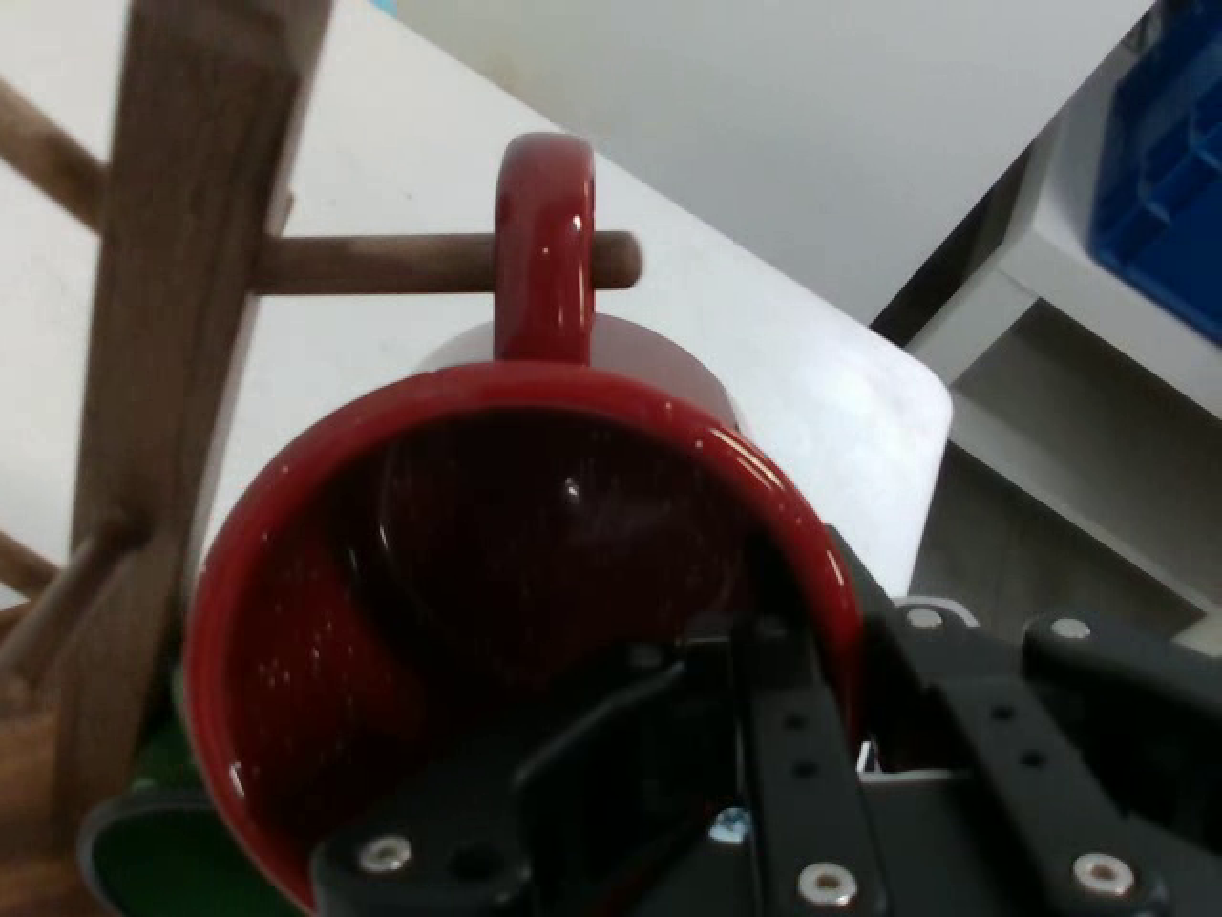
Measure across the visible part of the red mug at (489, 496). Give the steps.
Physical size ~ 7.5 cm
Edges: (196, 599), (717, 418)
Size in pixels = sqrt((717 - 196)**2 + (599 - 418)**2) = 552 px
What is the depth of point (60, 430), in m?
0.444
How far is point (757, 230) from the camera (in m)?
1.164
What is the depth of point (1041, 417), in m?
1.317
